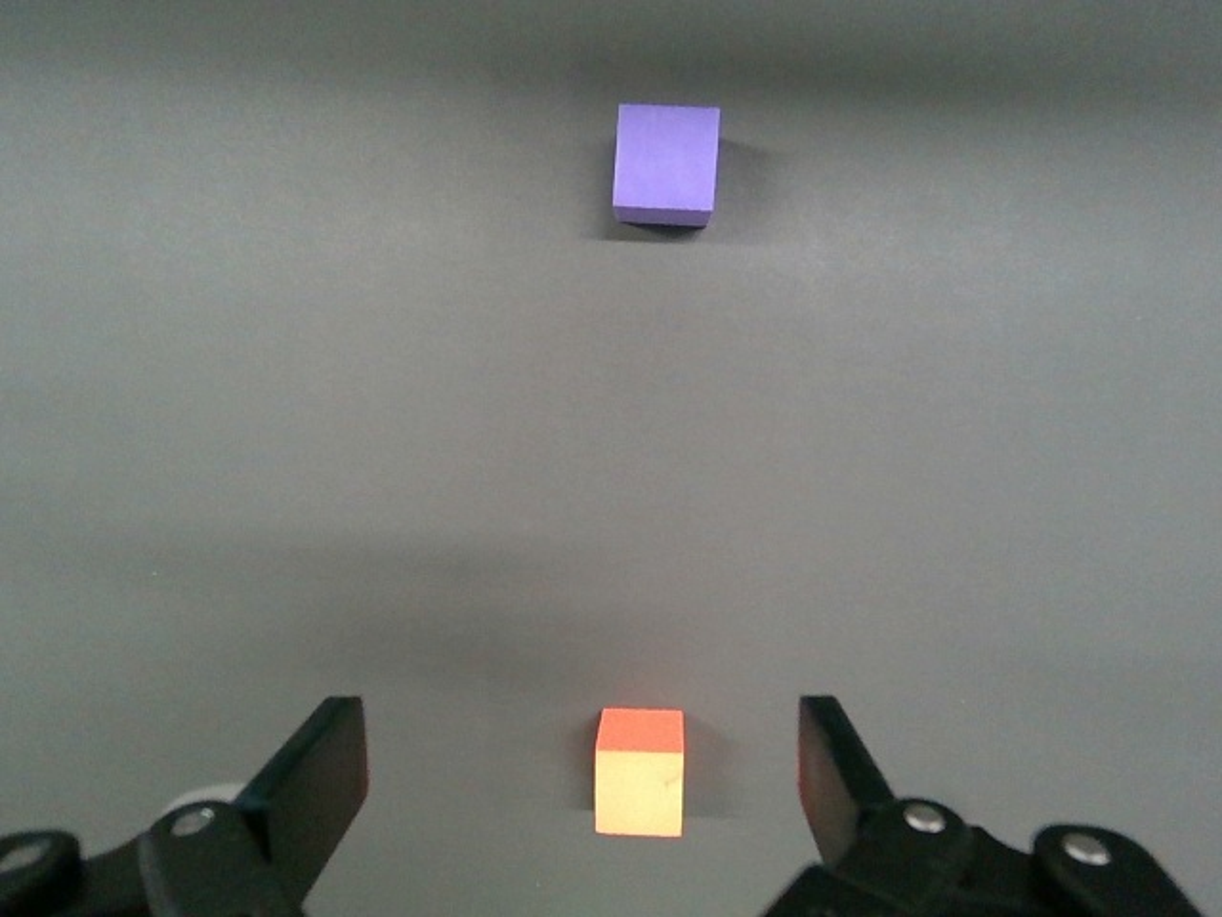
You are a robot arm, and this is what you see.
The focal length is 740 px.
Q1. In the robot's view, is the purple block near (669, 161) wider than 3cm?
A1. Yes

Q2. Relative to the photo, should the purple block near (669, 161) be pushed down or up so it arrives at the orange block near (640, 770)?
A2. Down

Q3. In this gripper camera view, is the orange block near (640, 770) too wide to fit between fingers that open to 10cm?
A3. No

